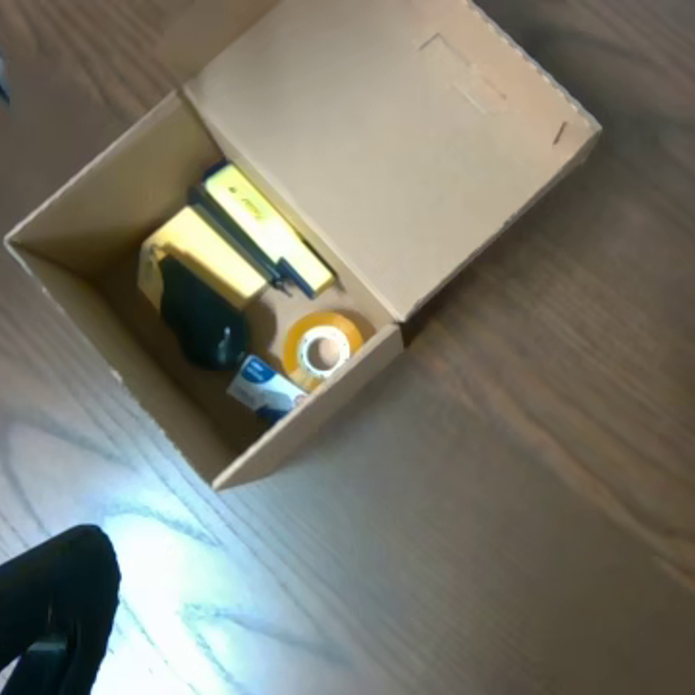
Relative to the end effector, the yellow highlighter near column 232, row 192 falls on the left.
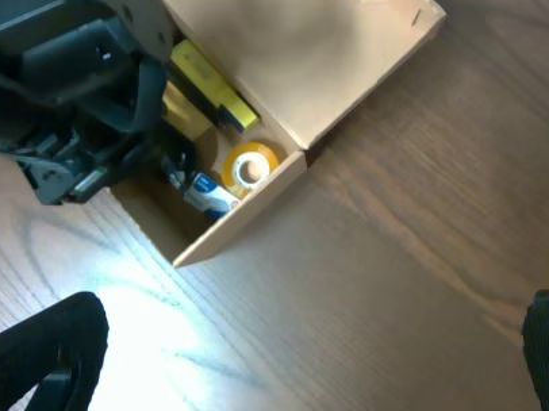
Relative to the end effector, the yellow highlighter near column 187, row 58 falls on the left.
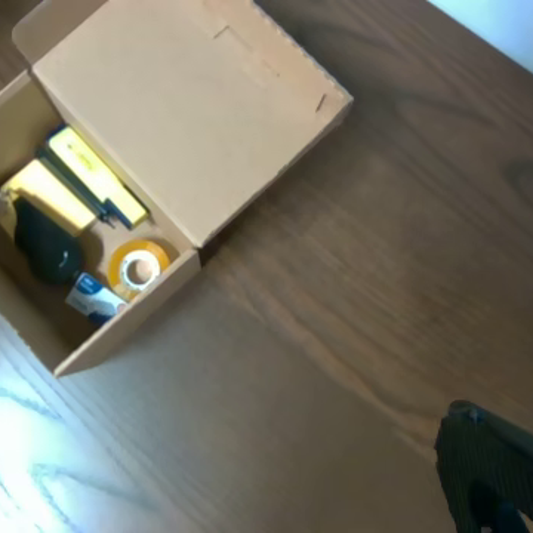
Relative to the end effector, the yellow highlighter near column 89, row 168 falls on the left.
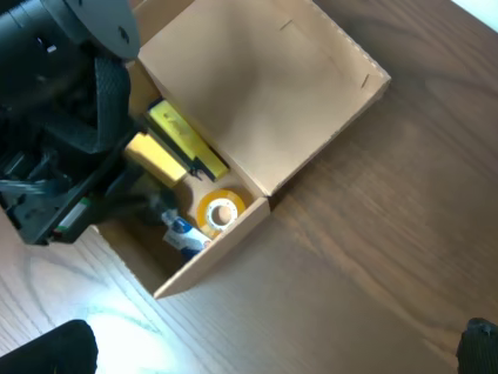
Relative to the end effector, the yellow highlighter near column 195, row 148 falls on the left.
